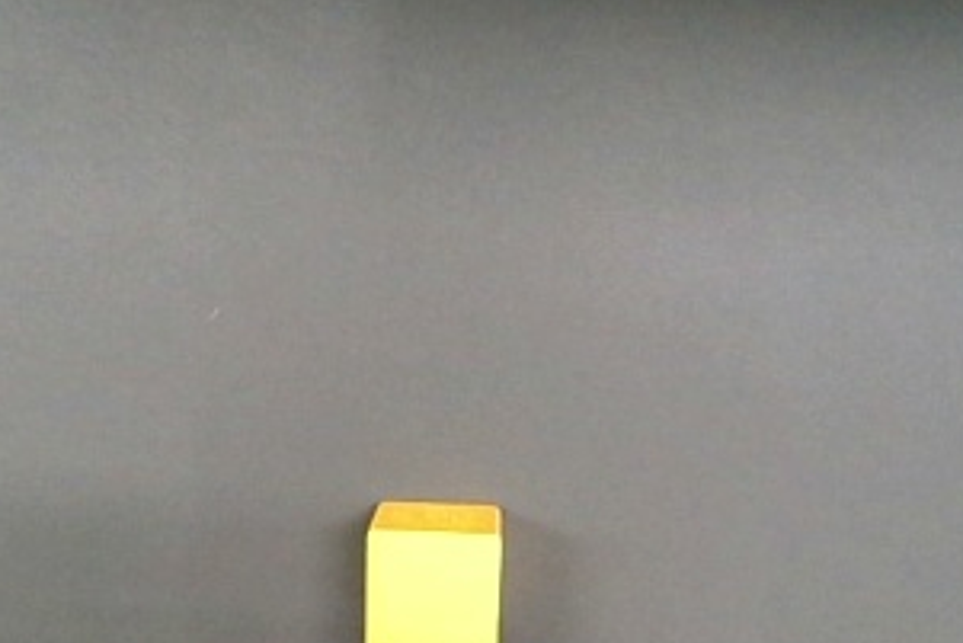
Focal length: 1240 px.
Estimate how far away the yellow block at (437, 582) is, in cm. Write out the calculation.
Real span ~ 5.3 cm
Edges: (363, 582), (503, 582)
Apparent span = 503 - 363 = 140 px
Distance = focal length * real span / apparent span = 1240 * 5.3 / 140 = 46.9 cm
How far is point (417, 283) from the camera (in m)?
0.491
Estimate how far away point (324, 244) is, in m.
0.489
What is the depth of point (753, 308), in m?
0.492
